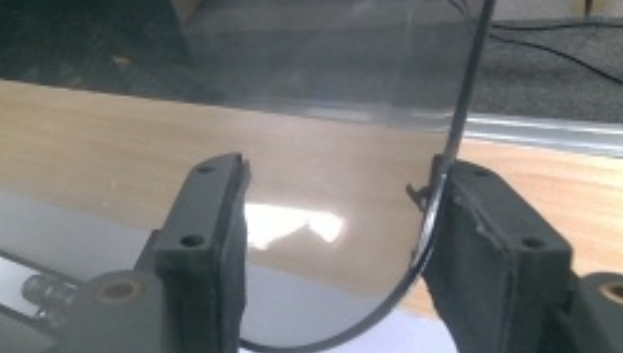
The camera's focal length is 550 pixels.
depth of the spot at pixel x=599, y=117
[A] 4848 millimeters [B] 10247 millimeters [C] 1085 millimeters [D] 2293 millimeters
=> [C]
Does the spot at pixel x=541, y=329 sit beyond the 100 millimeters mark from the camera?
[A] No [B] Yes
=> [A]
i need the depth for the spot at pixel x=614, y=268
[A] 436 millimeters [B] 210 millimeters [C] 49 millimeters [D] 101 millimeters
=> [B]
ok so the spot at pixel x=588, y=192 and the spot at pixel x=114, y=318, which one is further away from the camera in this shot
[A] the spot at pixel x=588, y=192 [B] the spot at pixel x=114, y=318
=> [A]
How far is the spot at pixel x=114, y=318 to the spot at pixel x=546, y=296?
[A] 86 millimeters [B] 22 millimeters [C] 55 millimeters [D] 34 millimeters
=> [C]
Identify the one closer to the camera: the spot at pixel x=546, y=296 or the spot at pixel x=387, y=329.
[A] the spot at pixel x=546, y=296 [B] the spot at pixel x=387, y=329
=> [A]
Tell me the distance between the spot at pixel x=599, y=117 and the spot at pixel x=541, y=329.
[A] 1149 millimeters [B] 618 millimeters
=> [A]
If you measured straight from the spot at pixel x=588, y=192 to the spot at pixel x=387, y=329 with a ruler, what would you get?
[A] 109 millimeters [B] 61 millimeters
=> [A]
